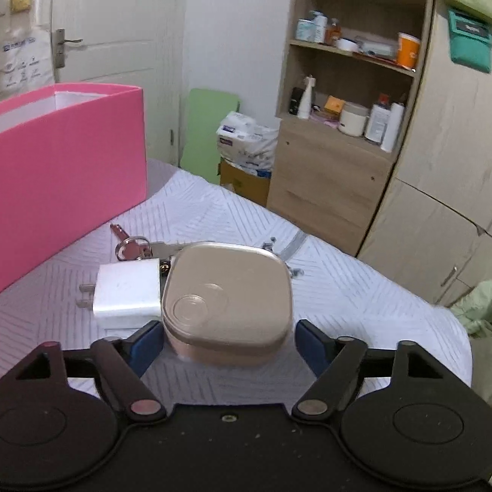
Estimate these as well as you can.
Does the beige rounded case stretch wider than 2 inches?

yep

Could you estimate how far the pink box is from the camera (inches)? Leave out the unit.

5.8

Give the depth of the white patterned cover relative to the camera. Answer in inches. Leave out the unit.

7.6

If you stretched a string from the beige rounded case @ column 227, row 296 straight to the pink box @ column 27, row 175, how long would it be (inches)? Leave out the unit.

6.1

